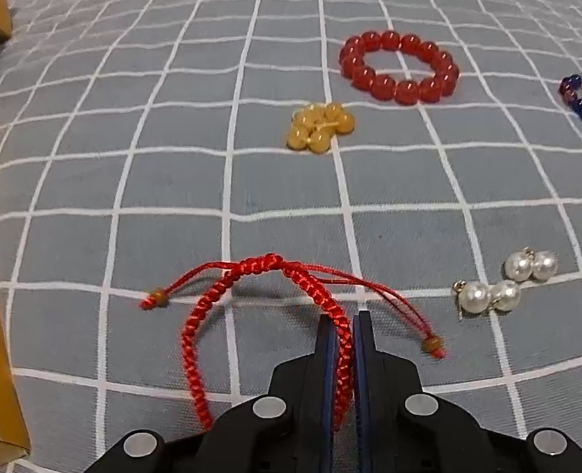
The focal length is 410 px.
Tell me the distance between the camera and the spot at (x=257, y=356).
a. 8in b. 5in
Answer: b
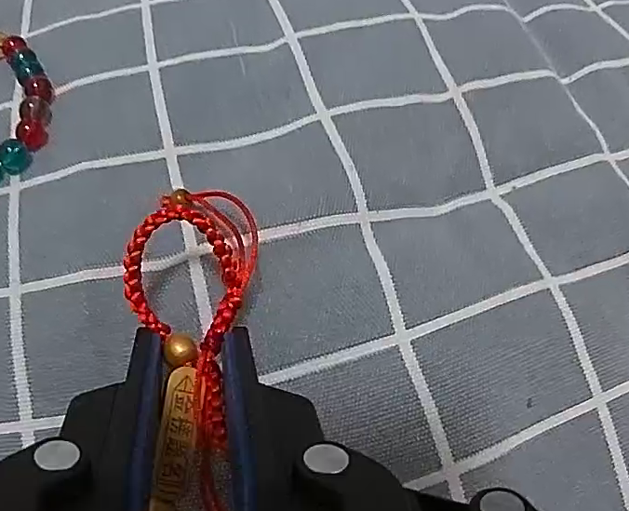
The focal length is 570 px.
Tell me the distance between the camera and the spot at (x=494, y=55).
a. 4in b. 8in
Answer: b
